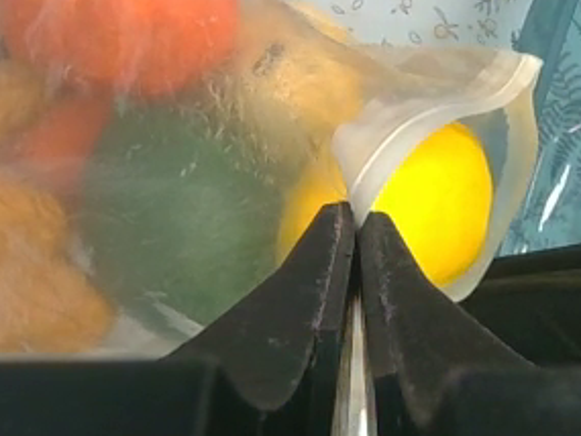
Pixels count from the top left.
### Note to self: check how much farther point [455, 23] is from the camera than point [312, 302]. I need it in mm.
338 mm.

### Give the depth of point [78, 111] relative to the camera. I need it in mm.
259 mm.

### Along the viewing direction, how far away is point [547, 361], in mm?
296 mm.

